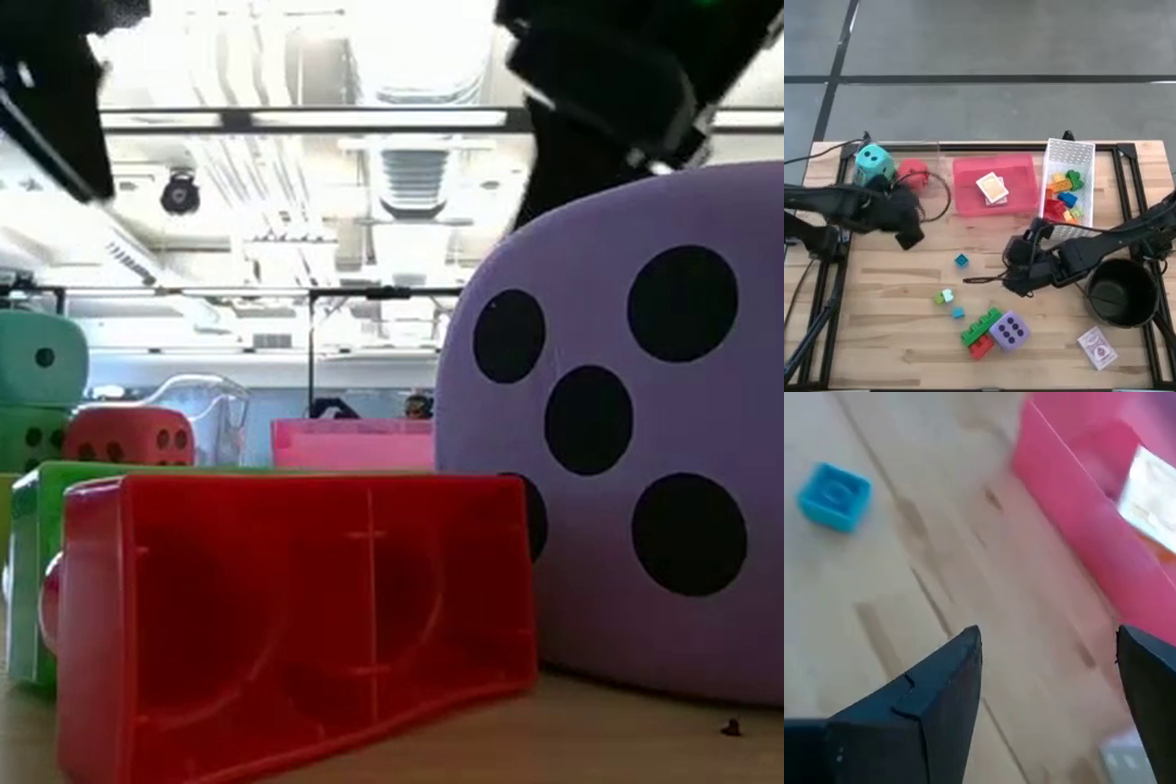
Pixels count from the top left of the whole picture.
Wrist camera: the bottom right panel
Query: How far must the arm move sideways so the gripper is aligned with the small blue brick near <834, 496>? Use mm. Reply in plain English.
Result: For the fingers to line up with the small blue brick near <834, 496>, the hand should shift 129 mm to the left.
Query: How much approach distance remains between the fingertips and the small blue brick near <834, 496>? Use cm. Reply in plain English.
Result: The along-axis distance from the fingertips to the small blue brick near <834, 496> works out to 13.1 cm.
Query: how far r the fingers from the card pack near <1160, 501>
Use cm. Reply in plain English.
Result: Right now, the card pack near <1160, 501> is 22.9 cm from the gripper tips.
